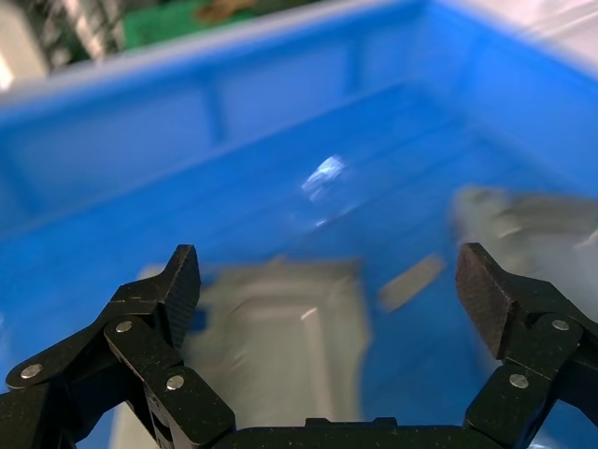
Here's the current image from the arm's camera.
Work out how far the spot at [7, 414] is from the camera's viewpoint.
approx. 80 millimetres
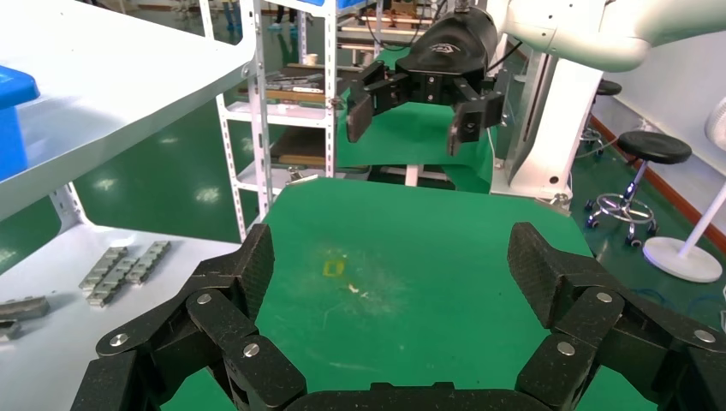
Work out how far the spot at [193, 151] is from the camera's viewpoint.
approx. 2375 millimetres
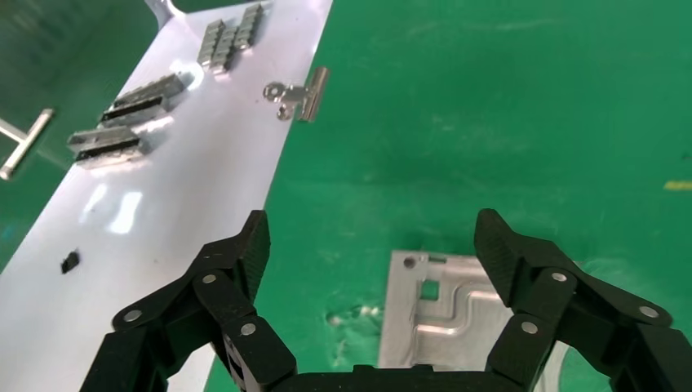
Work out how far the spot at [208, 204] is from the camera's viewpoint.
approx. 424 millimetres
